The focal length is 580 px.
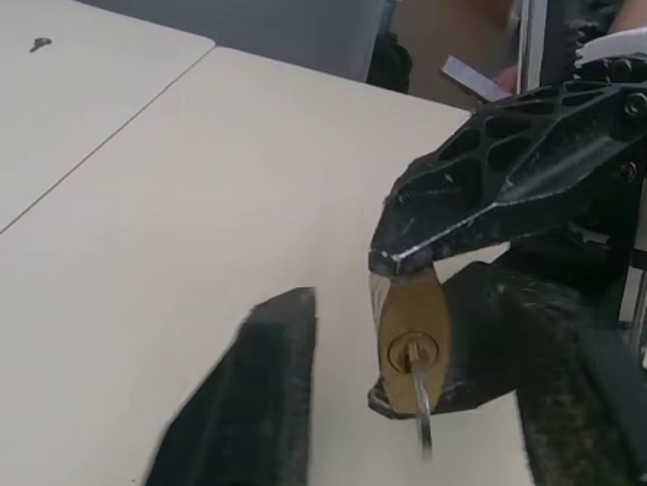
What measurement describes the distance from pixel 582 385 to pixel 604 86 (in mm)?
80

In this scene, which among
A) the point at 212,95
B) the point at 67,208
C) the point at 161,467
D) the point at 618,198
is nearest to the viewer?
the point at 161,467

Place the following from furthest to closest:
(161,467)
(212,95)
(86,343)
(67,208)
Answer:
(212,95) → (67,208) → (86,343) → (161,467)

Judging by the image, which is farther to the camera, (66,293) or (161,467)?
(66,293)

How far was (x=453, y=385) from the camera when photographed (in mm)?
106

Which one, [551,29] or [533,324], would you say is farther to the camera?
[551,29]

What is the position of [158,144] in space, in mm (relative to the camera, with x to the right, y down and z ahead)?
(-114, -68, 406)

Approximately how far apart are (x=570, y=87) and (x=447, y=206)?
58 millimetres

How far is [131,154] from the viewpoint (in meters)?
0.390

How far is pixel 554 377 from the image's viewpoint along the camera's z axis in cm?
7.9

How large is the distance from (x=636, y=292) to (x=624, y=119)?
0.043 meters

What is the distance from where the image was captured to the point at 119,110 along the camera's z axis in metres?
0.433

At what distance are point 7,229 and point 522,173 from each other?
298mm

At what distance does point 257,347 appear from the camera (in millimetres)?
88

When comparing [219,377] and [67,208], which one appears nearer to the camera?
[219,377]

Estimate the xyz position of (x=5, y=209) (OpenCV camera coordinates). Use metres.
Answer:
(-0.176, -0.018, 0.327)

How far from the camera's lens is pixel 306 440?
3.30 inches

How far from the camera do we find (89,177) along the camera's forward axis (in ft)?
1.189

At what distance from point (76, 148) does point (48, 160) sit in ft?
0.069

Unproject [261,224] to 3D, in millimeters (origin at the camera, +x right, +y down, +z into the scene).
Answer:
(-37, -11, 353)

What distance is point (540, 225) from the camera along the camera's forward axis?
0.320ft

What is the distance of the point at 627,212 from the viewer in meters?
0.125
